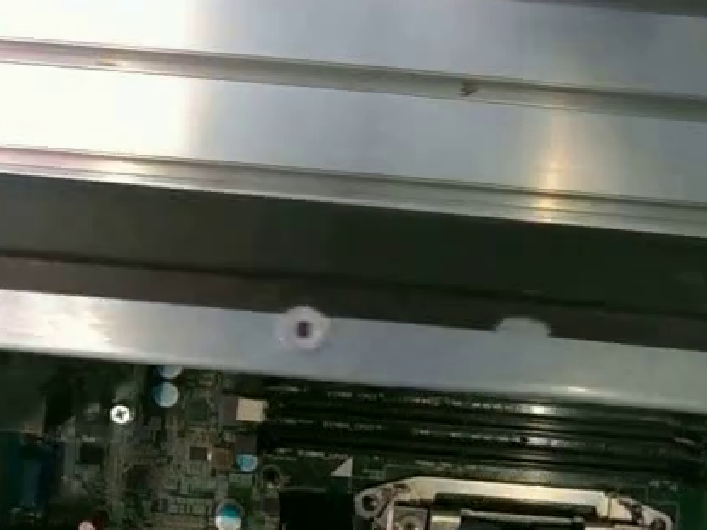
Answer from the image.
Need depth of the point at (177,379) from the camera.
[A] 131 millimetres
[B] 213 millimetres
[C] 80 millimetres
B
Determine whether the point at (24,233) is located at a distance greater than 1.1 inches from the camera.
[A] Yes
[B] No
A
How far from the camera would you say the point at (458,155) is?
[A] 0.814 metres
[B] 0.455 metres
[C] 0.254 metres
C
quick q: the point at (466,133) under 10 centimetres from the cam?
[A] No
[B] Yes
A
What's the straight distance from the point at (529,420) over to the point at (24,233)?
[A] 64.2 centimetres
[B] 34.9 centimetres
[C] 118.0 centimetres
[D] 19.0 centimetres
D
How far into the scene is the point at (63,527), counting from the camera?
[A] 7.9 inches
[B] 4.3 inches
A
